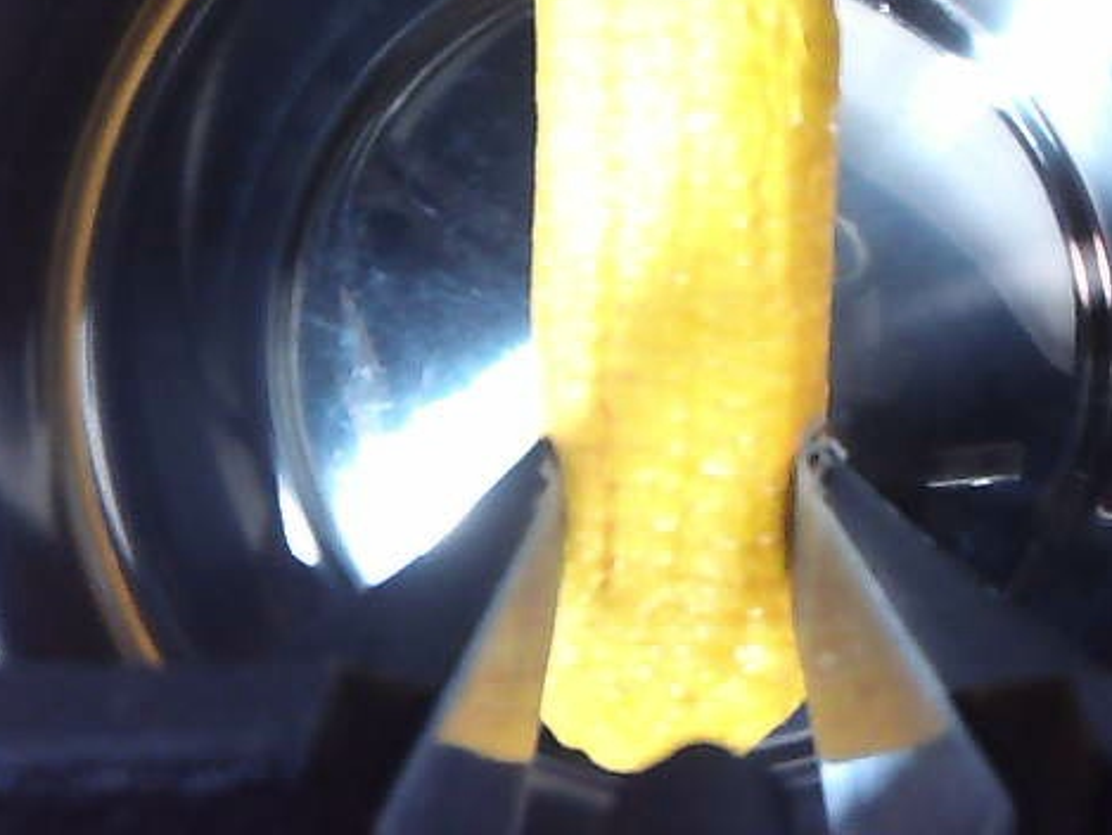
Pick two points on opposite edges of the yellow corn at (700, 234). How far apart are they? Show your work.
True size ≈ 3.7 cm
Opposite edges: (534, 233), (833, 236)
Apparent size = √((833 - 534)² + (236 - 233)²) = 299 px
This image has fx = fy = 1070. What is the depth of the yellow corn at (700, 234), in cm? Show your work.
Distance = focal length · true size / apparent size = 1070 · 3.7 / 299 = 13.2 cm
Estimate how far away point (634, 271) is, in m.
0.126
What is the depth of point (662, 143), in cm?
12.4
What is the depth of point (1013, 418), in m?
0.186
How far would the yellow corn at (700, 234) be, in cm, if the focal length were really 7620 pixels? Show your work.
Distance = focal length · true size / apparent size = 7620 · 3.7 / 299 = 94.3 cm
